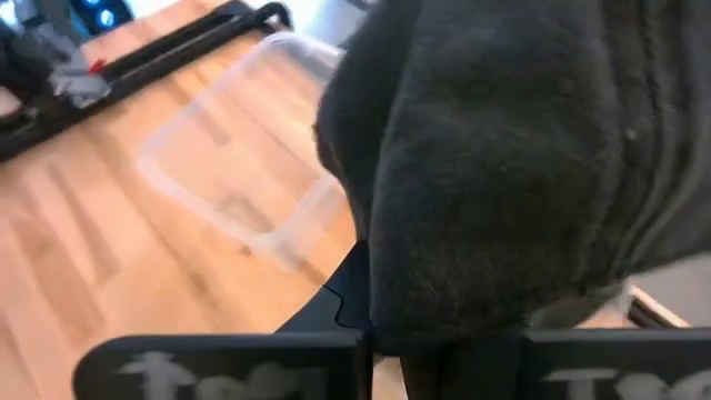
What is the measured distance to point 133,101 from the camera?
0.603 meters

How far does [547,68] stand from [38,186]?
0.666 meters

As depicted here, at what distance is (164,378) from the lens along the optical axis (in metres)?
0.035

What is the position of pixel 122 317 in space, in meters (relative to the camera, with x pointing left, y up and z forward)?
(0.276, -0.139, 0.426)

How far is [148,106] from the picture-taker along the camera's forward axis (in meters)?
0.598

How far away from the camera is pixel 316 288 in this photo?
1.459ft

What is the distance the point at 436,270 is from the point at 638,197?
45mm

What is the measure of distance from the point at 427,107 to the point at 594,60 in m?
0.035

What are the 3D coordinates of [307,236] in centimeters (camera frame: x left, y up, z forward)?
(6.3, -4.7, 48.0)

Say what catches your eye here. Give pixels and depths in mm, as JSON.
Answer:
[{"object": "dark grey hat", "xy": [533, 145], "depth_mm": 74}]

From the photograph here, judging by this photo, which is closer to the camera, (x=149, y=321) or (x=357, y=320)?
(x=357, y=320)

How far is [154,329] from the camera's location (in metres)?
0.420

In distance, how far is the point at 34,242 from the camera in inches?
18.61

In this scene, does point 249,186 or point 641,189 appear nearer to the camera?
point 641,189

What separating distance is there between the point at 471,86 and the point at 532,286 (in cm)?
4.3

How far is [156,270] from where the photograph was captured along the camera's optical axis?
0.456 metres

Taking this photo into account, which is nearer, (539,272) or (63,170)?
(539,272)

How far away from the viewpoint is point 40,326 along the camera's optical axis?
42.0 centimetres
